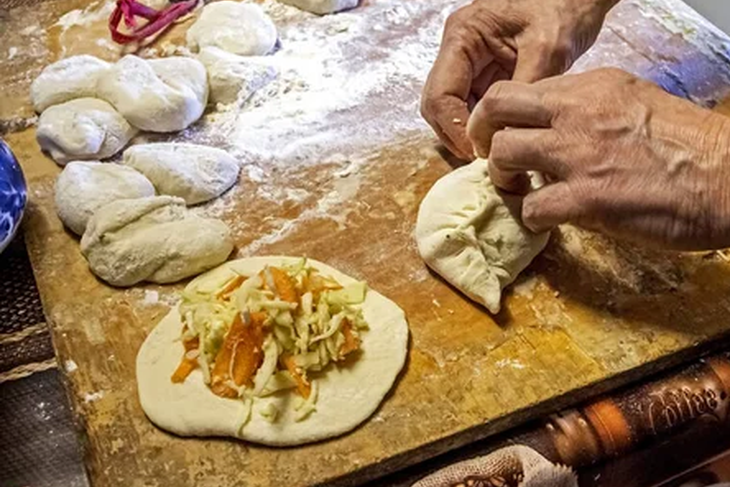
> Length of the dough with filling located at [334, 382] (longest side), in millimeters?
144 millimeters
> Along the viewing direction, how far away is the dough with filling located at [334, 382], in millimeters?
749 millimeters
